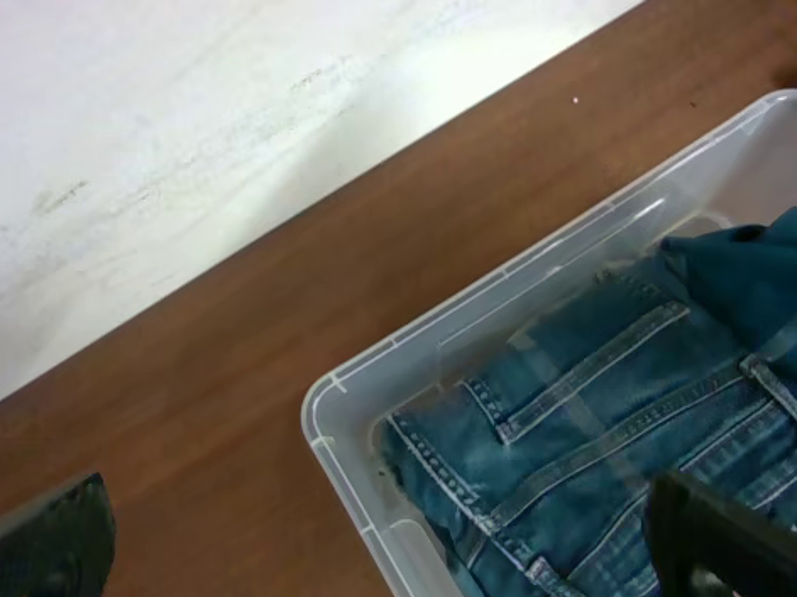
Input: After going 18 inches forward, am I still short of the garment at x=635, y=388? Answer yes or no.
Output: no
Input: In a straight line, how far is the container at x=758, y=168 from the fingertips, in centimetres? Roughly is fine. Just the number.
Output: 44
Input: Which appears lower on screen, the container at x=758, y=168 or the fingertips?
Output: the fingertips
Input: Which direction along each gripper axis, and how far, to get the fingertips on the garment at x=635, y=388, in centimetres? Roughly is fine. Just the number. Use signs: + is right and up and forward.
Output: +16, -12, +21
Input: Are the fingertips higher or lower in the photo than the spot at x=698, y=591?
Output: higher
